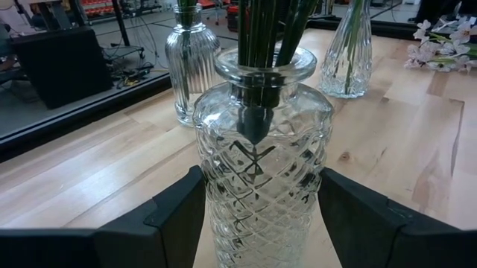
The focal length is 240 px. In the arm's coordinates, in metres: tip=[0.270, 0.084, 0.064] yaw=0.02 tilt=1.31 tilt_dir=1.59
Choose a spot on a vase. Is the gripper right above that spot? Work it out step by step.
Vase: at (262, 115)
Where the gripper would land: (262, 178)
Error right in the image ≈ -0.001 m
Error up in the image ≈ -0.007 m (measured parallel to the ground, though from here the point appears above the landing spot)
Image right, in the arm's axes = (cos(yaw), sin(yaw)) = (cos(0.02), sin(0.02)) = (1.000, 0.020)
Image up, in the arm's axes = (-sin(yaw), cos(yaw)) = (-0.020, 1.000)
Move = error right × image right + error up × image up = -0.001 × (1.000, 0.020) + (-0.007) × (-0.020, 1.000) = (-0.001, -0.007) m
Goal = tip + move = (0.270, 0.084) + (-0.001, -0.007) = (0.269, 0.077) m
Length of the move = √((-0.001)² + (-0.007)²) = 0.007 m
Lined up (within 0.02 m)? 0.007 < 0.02, so yes
